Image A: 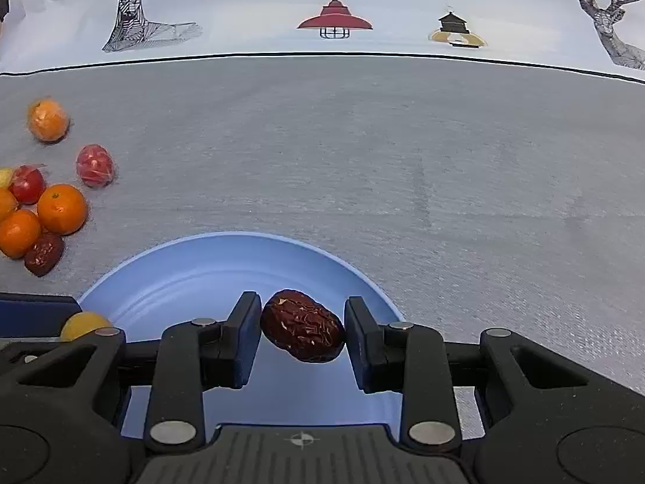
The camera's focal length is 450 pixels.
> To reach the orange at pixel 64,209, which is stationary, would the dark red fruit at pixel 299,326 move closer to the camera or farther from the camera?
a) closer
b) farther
b)
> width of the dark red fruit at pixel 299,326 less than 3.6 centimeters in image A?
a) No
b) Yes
b)
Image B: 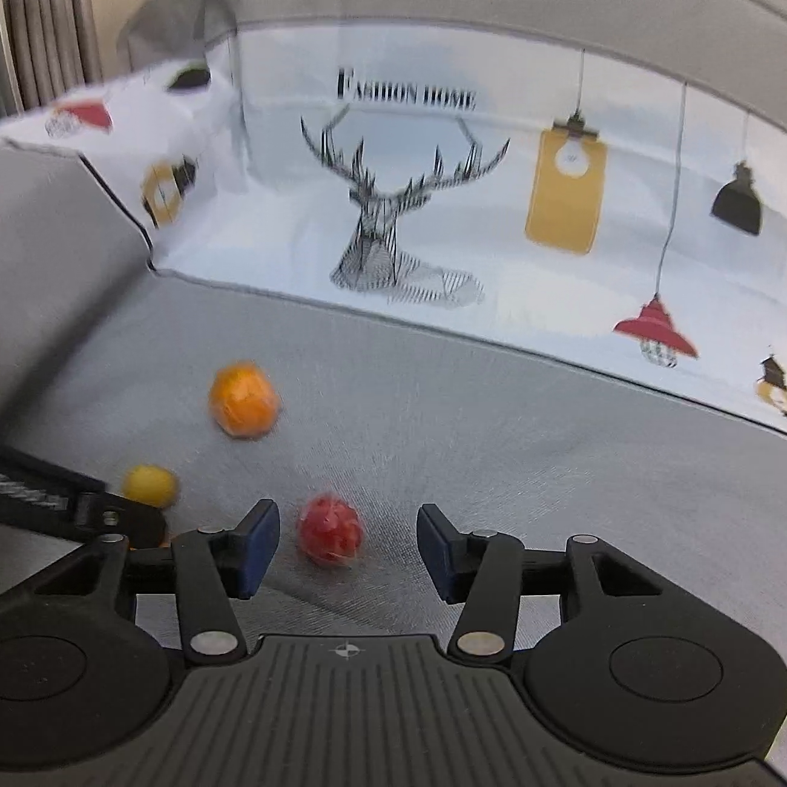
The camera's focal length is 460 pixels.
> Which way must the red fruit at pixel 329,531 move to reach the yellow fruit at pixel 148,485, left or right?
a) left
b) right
a)
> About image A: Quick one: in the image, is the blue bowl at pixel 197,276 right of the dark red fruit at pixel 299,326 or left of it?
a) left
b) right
a)
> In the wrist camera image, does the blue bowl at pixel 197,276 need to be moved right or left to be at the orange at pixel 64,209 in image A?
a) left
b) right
a)
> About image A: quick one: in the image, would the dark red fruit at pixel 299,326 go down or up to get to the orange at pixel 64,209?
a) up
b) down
a)
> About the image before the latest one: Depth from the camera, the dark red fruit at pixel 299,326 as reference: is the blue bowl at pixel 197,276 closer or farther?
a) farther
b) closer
a)
